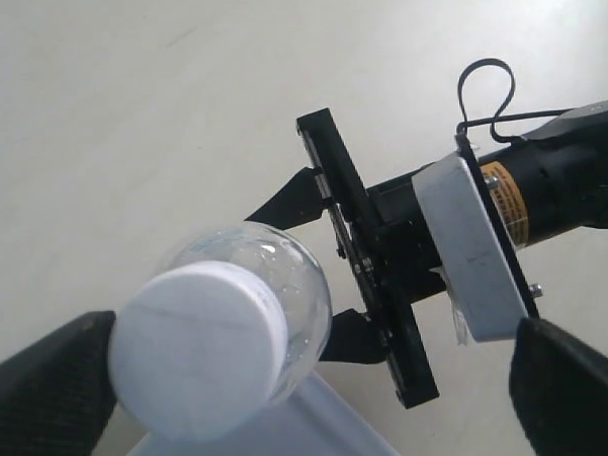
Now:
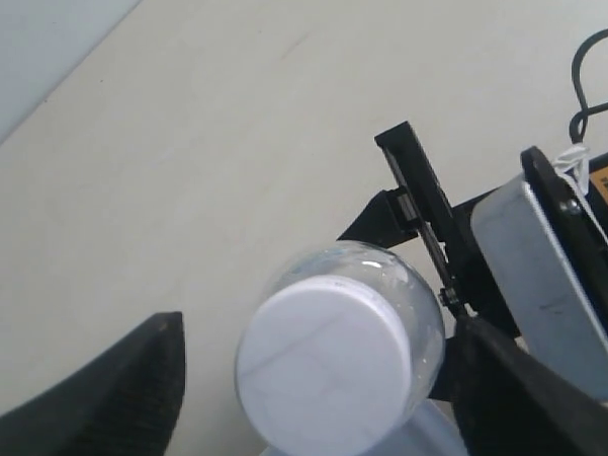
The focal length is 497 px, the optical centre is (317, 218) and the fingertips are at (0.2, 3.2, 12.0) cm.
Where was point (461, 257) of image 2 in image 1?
[377, 231]
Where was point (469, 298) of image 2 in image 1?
[385, 266]
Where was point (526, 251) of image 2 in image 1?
[460, 214]
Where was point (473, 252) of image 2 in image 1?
[394, 224]
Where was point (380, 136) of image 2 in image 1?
[302, 118]
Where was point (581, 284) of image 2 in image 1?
[499, 241]
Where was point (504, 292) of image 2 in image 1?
[440, 248]
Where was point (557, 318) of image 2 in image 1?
[482, 269]
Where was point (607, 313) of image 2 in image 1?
[516, 265]
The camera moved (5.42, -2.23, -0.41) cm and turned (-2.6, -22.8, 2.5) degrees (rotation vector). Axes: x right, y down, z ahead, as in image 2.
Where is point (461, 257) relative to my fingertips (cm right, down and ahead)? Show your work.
Same point in image 1: (377, 231)
Lens distortion: small
With the camera's turn undone = (377, 231) rotated by (2.6, 22.8, -2.5) degrees = (600, 201)
Disparity in x = 600 - 461 = 139 px
Pixels from centre = 600 - 317 = 283 px
Depth = (focal length * move right - pixels from centre * move ahead) / disparity = (497 * 5.42 - 283 * (-0.41)) / 139 = (2693.74 - (-116.03)) / 139 = 2809.77 / 139 = 20.2 cm
Right of the camera = (x - centre x) * depth / focal length = (461 - 317) * 20.2 / 497 = 5.9 cm
Down from the camera = (y - centre y) * depth / focal length = (257 - 218) * 20.2 / 497 = 1.6 cm
From the fingertips = (right, down, depth) - fingertips = (5.9, 1.6, 20.2) - (0.2, 3.2, 12.0) = (5.7, -1.6, 8.2) cm
Between the fingers? no
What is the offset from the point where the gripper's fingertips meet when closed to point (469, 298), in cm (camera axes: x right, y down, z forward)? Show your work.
Same point in image 1: (385, 266)
Lens distortion: small
With the camera's turn undone = (385, 266) rotated by (2.6, 22.8, -2.5) degrees = (612, 240)
Disparity in x = 612 - 469 = 143 px
Pixels from centre = 612 - 317 = 295 px
Depth = (focal length * move right - pixels from centre * move ahead) / disparity = (497 * 5.42 - 295 * (-0.41)) / 143 = (2693.74 - (-120.95)) / 143 = 2814.69 / 143 = 19.7 cm
Right of the camera = (x - centre x) * depth / focal length = (469 - 317) * 19.7 / 497 = 6.0 cm
Down from the camera = (y - centre y) * depth / focal length = (298 - 218) * 19.7 / 497 = 3.2 cm
From the fingertips = (right, down, depth) - fingertips = (6.0, 3.2, 19.7) - (0.2, 3.2, 12.0) = (5.8, 0.0, 7.7) cm
Between the fingers? no
